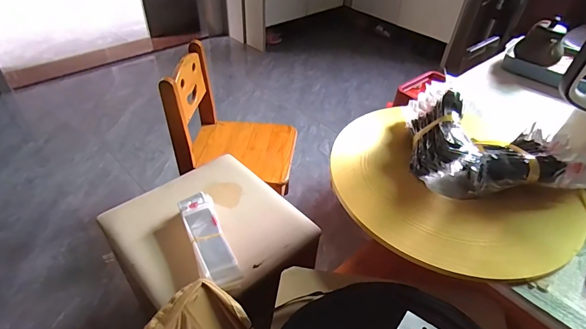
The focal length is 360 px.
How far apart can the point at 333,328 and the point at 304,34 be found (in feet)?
7.328

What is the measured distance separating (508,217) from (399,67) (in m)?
1.836

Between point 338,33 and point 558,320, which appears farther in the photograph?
point 338,33

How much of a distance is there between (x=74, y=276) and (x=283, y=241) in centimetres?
68.1

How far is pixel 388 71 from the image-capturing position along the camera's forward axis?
2116 millimetres

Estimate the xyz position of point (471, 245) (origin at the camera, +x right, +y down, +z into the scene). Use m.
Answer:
(0.232, 0.107, 0.460)

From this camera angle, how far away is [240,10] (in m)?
2.287

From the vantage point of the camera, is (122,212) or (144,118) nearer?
(122,212)

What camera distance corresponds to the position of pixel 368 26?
8.152ft

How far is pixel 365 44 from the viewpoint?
2.428m

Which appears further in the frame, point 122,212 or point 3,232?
point 3,232

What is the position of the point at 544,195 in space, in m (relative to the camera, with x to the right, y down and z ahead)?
(0.385, 0.048, 0.544)

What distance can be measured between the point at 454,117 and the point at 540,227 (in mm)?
200

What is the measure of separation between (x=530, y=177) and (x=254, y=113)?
1323 millimetres

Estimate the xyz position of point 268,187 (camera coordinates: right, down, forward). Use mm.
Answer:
(-56, 56, 835)

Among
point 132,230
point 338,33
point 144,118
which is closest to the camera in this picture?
point 132,230

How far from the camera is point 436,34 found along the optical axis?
2.206 metres

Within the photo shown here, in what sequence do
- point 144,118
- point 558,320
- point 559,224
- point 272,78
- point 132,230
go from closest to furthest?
1. point 558,320
2. point 559,224
3. point 132,230
4. point 144,118
5. point 272,78

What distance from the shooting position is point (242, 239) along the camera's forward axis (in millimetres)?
678

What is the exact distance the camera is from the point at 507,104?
0.770 meters

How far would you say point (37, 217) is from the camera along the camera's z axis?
1.133 m

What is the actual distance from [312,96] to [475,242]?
146.9 cm

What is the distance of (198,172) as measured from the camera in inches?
32.61
